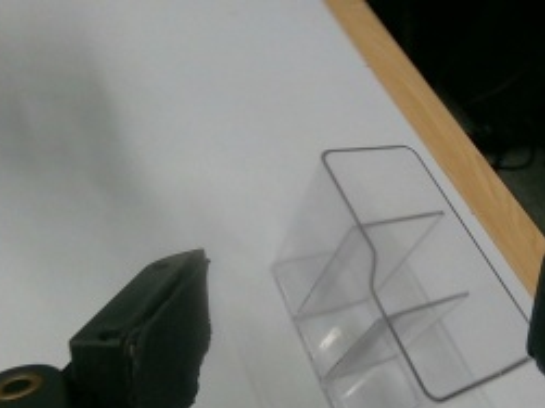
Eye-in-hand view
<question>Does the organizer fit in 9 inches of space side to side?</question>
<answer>Yes.</answer>
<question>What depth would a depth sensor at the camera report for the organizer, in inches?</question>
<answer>10.4</answer>
